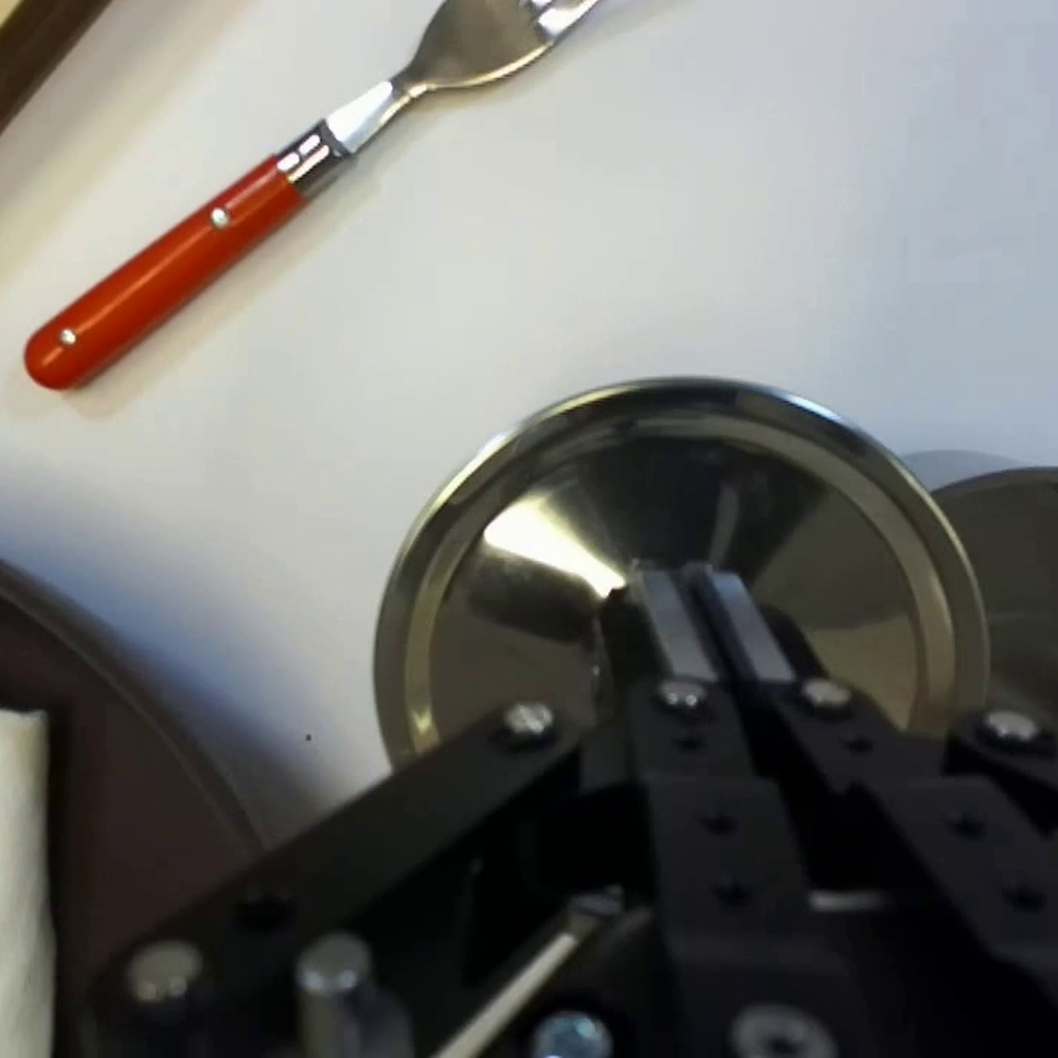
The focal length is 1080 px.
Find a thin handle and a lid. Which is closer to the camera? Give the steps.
Thin handle: at (155, 284), depth ≈ 27.2 cm
Lid: at (670, 472), depth ≈ 17.8 cm
Compare the depths: 17.8 < 27.2
Closer to the camera: lid
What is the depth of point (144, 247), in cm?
28.5
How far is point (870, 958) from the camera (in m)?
0.090
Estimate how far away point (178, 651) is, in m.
0.300
